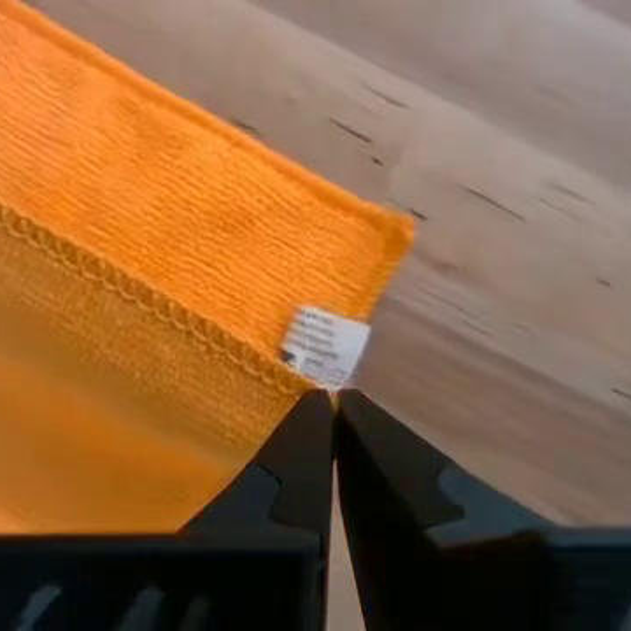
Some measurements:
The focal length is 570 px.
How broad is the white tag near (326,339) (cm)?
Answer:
approximately 2.1 centimeters
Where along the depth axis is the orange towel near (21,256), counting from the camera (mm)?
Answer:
approximately 159 millimeters
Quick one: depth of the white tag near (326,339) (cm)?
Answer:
approximately 16.2 centimeters
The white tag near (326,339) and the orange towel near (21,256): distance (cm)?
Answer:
approximately 8.9 centimeters
